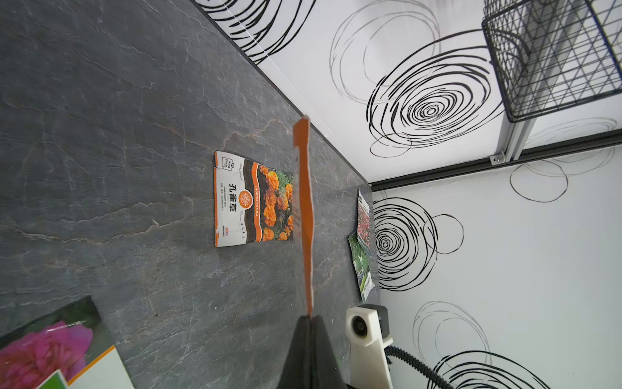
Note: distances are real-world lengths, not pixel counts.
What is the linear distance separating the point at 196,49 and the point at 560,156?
0.923 m

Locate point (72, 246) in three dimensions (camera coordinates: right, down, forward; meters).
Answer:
(-0.170, 0.033, 0.156)

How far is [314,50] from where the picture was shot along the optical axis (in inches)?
15.23

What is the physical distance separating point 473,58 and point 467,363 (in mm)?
715

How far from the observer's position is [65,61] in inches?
6.69

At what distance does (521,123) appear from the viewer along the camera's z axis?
1.692 feet

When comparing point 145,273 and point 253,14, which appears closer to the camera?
point 145,273

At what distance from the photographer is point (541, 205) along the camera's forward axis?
1.998ft

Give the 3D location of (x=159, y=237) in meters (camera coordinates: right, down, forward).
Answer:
(-0.140, 0.035, 0.204)

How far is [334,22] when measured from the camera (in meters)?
0.348

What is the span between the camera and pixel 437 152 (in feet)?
2.226

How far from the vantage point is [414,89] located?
46.8 cm

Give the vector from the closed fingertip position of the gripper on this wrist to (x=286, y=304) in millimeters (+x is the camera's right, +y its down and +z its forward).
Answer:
(-34, 105, 241)

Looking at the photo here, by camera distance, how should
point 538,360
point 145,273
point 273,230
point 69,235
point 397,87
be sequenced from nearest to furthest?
point 69,235 → point 145,273 → point 273,230 → point 397,87 → point 538,360

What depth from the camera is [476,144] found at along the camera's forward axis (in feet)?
2.070

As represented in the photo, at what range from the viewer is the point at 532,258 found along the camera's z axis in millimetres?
590

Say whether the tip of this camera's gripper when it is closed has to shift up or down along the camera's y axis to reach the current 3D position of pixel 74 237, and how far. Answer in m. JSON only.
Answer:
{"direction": "up", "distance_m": 0.023}

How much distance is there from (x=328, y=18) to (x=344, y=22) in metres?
0.028

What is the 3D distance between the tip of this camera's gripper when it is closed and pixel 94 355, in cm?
17.4

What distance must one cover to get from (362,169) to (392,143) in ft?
0.514

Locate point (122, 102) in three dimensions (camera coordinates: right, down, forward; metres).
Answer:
(-0.169, -0.080, 0.198)

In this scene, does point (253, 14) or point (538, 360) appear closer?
point (253, 14)

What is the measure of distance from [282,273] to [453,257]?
1.999ft

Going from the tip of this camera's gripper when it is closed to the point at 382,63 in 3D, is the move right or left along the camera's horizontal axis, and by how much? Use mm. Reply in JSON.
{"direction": "right", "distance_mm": 141}

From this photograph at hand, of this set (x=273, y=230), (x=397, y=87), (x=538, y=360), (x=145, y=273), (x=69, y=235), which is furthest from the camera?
(x=538, y=360)

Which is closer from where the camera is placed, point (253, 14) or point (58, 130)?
point (58, 130)

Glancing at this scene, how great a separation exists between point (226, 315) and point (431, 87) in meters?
0.541
